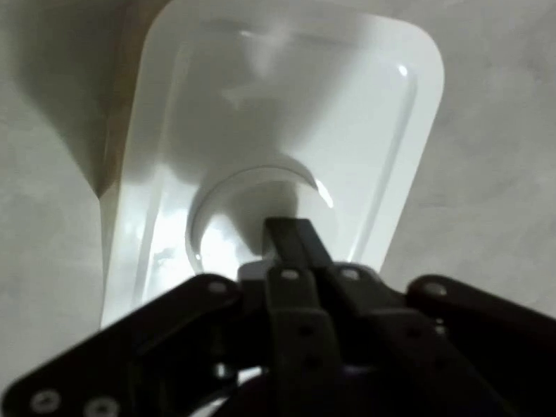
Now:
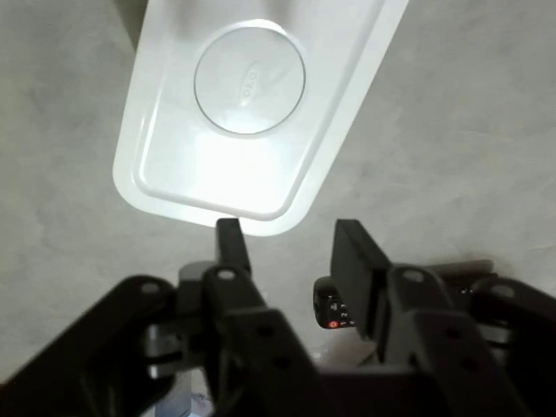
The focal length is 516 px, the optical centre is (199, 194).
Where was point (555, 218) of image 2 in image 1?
[531, 273]
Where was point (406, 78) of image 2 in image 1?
hidden
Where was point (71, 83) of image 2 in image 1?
out of view
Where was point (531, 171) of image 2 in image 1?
[497, 233]
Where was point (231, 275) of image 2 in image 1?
on the gripper
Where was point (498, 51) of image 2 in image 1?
[437, 124]
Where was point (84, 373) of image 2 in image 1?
on the gripper
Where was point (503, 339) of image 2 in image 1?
on the gripper
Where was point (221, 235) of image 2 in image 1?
on the gripper
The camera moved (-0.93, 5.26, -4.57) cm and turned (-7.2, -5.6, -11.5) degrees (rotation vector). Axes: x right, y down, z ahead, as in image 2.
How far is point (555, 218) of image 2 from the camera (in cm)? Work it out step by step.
Match in image 1: (531, 273)
Lens distortion: small
Without the rotation = (531, 273) rotated by (7.2, 5.6, 11.5) degrees = (582, 284)
Disparity in y = 284 - 218 = 66 px
Pixels from centre = 284 - 194 = 90 px
Depth = (focal length × move down - pixels from centre × move ahead) / disparity = (516 × 5.26 - 90 × (-4.57)) / 66 = (2714.16 - (-411.3)) / 66 = 3125.46 / 66 = 47.4 cm
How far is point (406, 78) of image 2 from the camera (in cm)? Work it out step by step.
Match in image 1: hidden, so can't triangulate
Depth ≈ 40.3 cm
